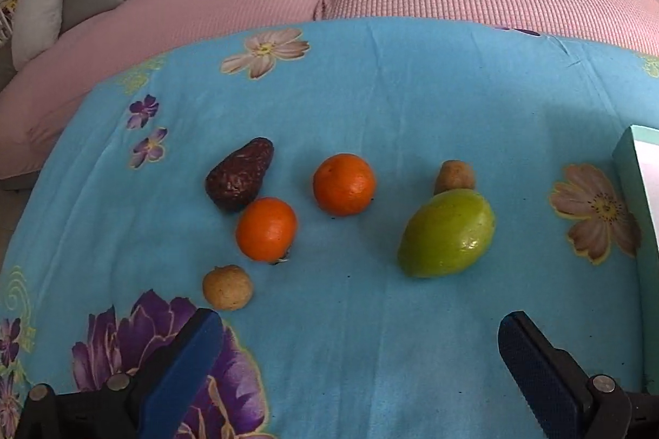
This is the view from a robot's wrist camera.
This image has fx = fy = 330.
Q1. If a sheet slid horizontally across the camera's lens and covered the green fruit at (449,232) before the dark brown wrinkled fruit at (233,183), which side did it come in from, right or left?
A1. right

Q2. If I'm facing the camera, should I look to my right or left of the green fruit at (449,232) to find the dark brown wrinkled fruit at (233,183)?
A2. right

